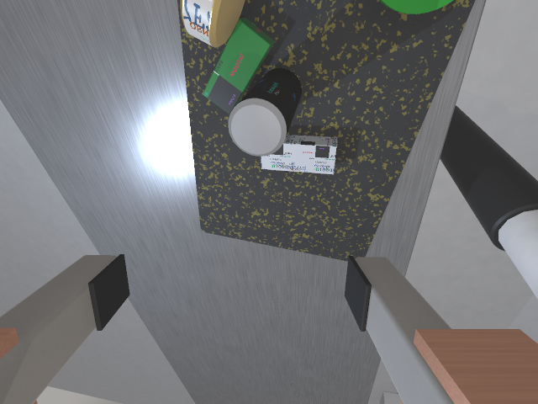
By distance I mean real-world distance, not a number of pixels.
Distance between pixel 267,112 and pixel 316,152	14.1 cm
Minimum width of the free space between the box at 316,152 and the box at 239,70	5.1 cm
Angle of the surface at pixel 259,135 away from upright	90°
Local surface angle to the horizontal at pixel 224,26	90°
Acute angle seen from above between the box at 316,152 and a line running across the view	2°
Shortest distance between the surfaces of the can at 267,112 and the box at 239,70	0.9 cm
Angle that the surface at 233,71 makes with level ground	0°
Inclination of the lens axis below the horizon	52°
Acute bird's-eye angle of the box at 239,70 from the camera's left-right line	56°
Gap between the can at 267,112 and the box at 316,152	3.2 cm
